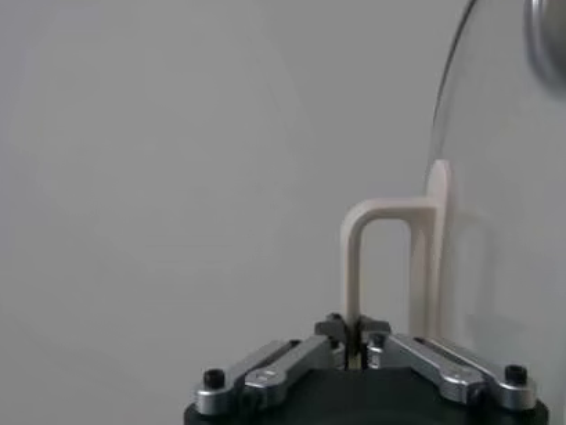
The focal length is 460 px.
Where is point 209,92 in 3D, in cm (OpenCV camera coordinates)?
(-9.2, -15.4, 59.7)

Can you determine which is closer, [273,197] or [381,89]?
[381,89]

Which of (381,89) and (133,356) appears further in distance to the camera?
(133,356)

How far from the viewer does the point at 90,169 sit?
2.100 ft

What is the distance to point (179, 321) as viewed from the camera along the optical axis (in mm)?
671

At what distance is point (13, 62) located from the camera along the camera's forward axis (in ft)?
2.018

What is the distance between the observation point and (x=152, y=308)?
0.673 m

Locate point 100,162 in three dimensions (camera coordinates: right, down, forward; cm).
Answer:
(-24.4, -6.7, 63.7)

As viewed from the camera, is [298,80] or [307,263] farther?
[307,263]

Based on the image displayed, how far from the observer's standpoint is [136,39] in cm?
59.3

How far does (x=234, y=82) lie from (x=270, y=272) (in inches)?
10.05

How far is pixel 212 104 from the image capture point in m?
0.600

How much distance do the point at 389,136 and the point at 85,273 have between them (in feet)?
1.534

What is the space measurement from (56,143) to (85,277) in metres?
0.191

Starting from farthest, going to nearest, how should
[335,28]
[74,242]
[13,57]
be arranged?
[74,242] > [13,57] > [335,28]

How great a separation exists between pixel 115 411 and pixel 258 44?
1.895 ft

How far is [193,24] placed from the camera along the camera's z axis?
0.580 m

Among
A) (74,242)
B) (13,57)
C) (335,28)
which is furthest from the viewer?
(74,242)

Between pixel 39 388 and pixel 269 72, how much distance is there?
0.587 meters

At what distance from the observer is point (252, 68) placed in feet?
1.913

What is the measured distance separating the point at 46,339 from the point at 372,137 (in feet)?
1.841

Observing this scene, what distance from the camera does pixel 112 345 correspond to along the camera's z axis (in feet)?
2.279

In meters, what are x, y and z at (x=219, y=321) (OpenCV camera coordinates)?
(-0.090, 0.157, 0.662)
